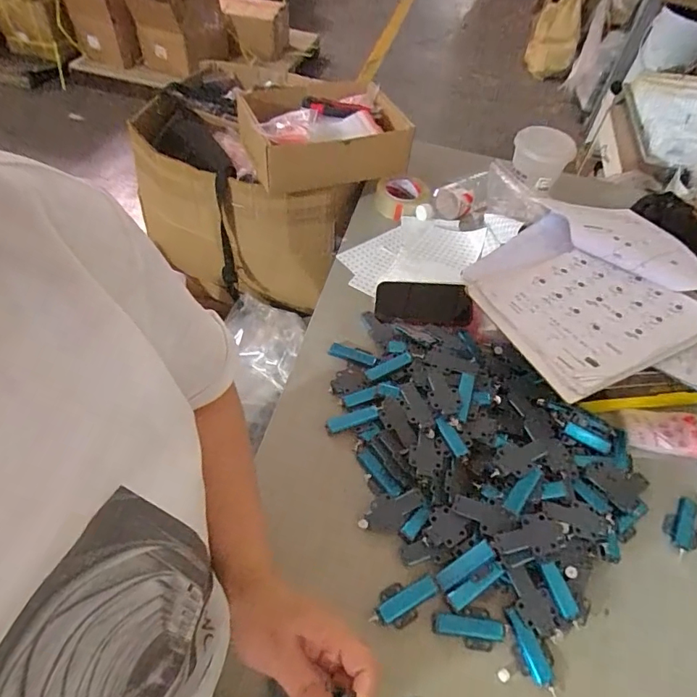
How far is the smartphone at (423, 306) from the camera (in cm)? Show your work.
Edge pixels: (374, 301), (472, 306)
Physical size across the line of sight ≈ 17.2 cm
Apparent size = √((472 − 374)² + (306 − 301)²) = 98 px
Focal length ≈ 480 px
Depth = focal length × physical size / apparent size = 480 × 17.2 / 98 = 84.2 cm
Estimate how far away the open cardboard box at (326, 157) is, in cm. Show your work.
Edge pixels: (245, 150), (414, 126)
Physical size across the line of sight ≈ 34.6 cm
Apparent size = √((414 − 245)² + (150 − 126)²) = 171 px
Depth = focal length × physical size / apparent size = 480 × 34.6 / 171 = 97.1 cm
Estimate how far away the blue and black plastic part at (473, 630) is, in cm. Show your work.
Edge pixels: (431, 623), (506, 633)
Physical size across the line of sight ≈ 8.5 cm
Apparent size = √((506 − 431)² + (633 − 623)²) = 76 px
Depth = focal length × physical size / apparent size = 480 × 8.5 / 76 = 53.7 cm
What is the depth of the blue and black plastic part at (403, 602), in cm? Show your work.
Edge pixels: (376, 619), (436, 582)
Physical size across the line of sight ≈ 8.0 cm
Apparent size = √((436 − 376)² + (619 − 582)²) = 70 px
Depth = focal length × physical size / apparent size = 480 × 8.0 / 70 = 54.9 cm
